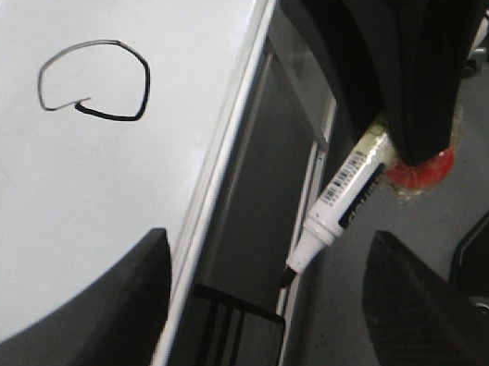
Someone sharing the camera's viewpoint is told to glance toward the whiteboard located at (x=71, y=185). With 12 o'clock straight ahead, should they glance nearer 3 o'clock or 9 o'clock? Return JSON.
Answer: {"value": "9 o'clock"}
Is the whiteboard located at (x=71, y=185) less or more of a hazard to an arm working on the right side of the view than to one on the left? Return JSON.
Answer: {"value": "less"}
